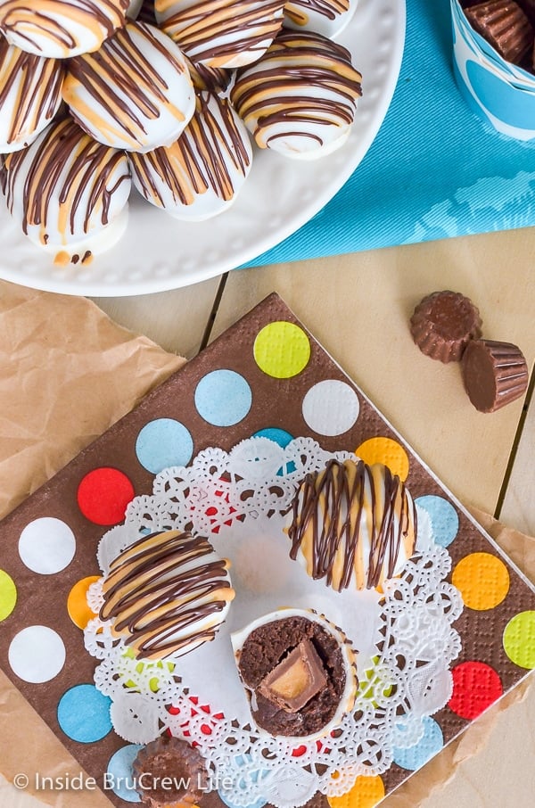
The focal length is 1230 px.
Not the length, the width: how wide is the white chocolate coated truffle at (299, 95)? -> 34 millimetres
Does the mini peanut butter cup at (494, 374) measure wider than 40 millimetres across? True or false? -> false
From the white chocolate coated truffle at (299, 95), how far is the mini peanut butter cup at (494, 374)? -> 105 millimetres
